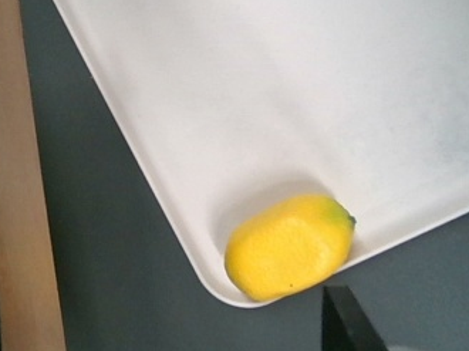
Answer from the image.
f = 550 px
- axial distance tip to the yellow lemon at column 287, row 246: 6 inches
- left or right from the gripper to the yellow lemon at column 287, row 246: right
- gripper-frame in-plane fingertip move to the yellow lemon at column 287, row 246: 3 inches to the right; 2 inches down
